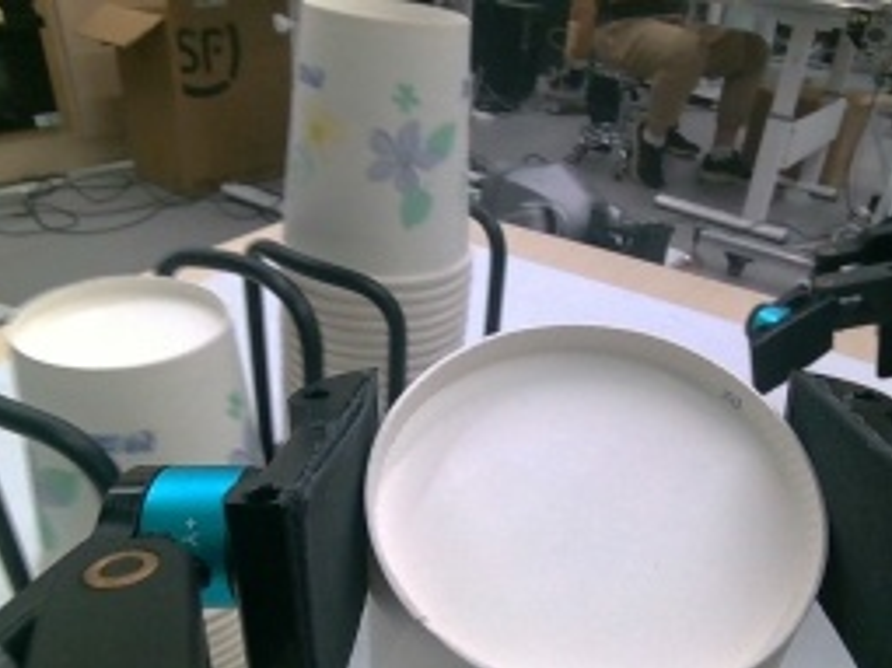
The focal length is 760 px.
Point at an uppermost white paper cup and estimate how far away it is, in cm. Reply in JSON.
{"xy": [592, 505], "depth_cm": 9.2}
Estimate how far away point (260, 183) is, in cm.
248.7
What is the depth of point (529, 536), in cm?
8.9
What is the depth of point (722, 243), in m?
2.38
